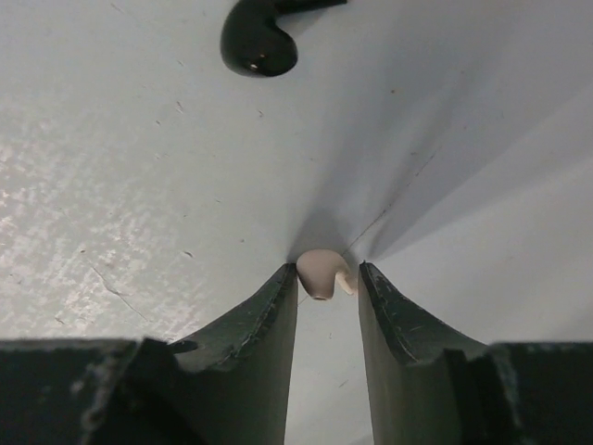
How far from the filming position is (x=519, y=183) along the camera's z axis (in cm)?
13.2

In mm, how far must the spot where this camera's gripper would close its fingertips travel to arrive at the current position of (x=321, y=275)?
3

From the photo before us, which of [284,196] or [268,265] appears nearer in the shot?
[284,196]

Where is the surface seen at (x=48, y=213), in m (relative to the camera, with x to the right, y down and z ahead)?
(-0.073, -0.003, 0.123)

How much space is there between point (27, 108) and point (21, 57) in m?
0.012

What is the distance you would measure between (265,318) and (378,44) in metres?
0.071

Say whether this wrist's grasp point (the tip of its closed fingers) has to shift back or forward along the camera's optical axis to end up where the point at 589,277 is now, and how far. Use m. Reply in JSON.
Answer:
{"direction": "forward", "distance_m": 0.027}

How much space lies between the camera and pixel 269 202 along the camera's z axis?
0.127m

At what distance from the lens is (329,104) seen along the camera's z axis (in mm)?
106

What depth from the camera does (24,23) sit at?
0.291 ft

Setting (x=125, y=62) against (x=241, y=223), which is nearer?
(x=125, y=62)

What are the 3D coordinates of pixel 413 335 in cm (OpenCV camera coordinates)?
(2.4, 2.3, 7.9)

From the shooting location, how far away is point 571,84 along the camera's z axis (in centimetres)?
10.8

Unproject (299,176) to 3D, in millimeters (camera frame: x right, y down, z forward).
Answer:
(1, -14, 122)

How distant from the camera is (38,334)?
16.1 cm

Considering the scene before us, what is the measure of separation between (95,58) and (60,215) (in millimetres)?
52

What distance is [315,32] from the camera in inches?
3.70

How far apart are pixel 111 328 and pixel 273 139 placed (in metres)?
0.106

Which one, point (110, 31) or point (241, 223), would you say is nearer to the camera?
point (110, 31)

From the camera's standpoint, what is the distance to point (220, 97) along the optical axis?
0.103 m

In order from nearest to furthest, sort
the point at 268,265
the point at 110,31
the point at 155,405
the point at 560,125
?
the point at 155,405 → the point at 110,31 → the point at 560,125 → the point at 268,265

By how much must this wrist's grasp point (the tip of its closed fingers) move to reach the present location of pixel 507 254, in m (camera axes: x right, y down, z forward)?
(0.075, -0.005, 0.009)

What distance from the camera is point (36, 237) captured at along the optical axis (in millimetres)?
128

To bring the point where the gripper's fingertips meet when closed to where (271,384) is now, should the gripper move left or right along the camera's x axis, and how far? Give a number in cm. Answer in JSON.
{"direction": "left", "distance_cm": 1.7}

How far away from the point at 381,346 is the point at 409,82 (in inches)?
2.67

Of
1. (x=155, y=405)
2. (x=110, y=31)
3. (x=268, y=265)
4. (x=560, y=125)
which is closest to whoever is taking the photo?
(x=155, y=405)

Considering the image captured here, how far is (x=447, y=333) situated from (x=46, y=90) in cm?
10.6
